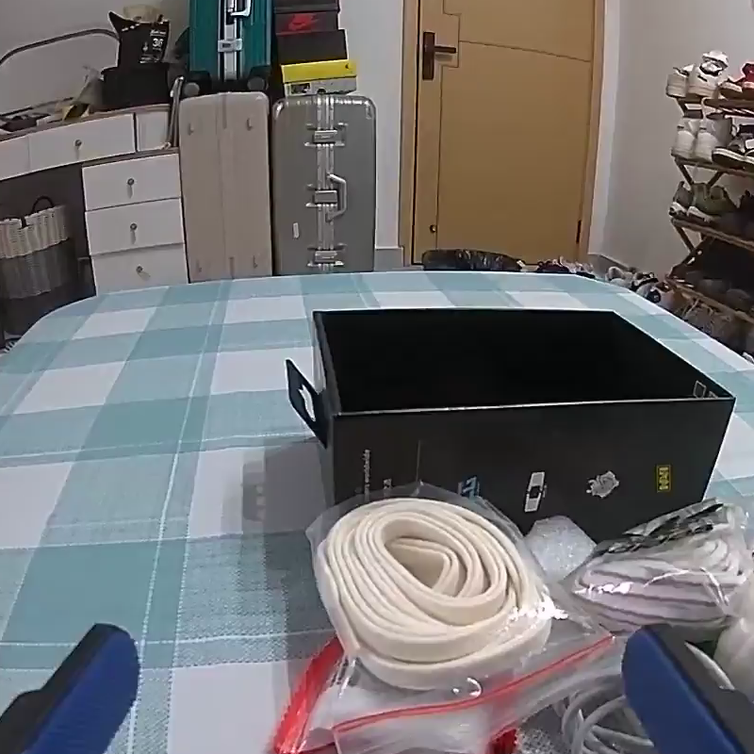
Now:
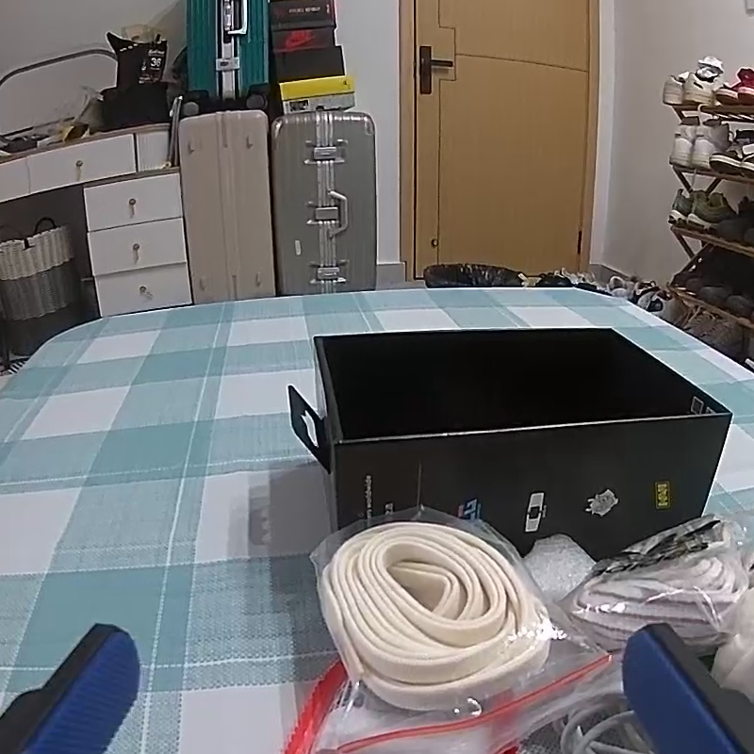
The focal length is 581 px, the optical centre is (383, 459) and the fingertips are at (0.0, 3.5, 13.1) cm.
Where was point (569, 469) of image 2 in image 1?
[570, 450]
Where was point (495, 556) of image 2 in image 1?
[496, 533]
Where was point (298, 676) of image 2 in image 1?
[292, 653]
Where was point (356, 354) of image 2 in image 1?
[356, 330]
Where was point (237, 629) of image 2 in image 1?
[230, 605]
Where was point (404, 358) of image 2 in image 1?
[404, 335]
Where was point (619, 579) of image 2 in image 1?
[622, 559]
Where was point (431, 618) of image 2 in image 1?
[430, 595]
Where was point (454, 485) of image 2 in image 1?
[453, 463]
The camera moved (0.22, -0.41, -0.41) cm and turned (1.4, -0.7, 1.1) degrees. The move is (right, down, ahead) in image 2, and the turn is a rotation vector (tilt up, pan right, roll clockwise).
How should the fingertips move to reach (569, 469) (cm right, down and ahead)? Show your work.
Match in image 1: (570, 450)
Lens distortion: small
With the camera's turn undone = (570, 450) rotated by (-1.4, 0.7, -1.1) degrees = (578, 461)
Disparity in x = 578 − 569 = 9 px, too small to triangulate
Depth by eye ≈ 22.0 cm
Right of the camera ≈ 7.3 cm
Down from the camera ≈ 0.4 cm
From the fingertips = (right, down, depth) − fingertips = (7.3, 0.4, 22.0) − (0.0, 3.5, 13.1) = (7.3, -3.1, 8.9) cm
Would the fingertips close on that exact spot? no
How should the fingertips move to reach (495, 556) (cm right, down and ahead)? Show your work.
Match in image 1: (496, 533)
Lens distortion: small
With the camera's turn undone = (496, 533) rotated by (-1.4, 0.7, -1.1) degrees = (505, 545)
Disparity in y = 545 − 556 = -11 px
Pixels from centre = 545 − 459 = 86 px
Depth = (focal length × move down − pixels from centre × move ahead) ÷ disparity = (581 × (-0.41) − 86 × (-0.41)) ÷ (-11) = (-238.21 − (-35.26)) ÷ (-11) = -202.95 ÷ (-11) = 18.4 cm
Right of the camera ≈ 3.7 cm
Down from the camera ≈ 3.2 cm
From the fingertips = (right, down, depth) − fingertips = (3.7, 3.2, 18.4) − (0.0, 3.5, 13.1) = (3.7, -0.3, 5.3) cm
Would the fingertips close on that exact spot? no
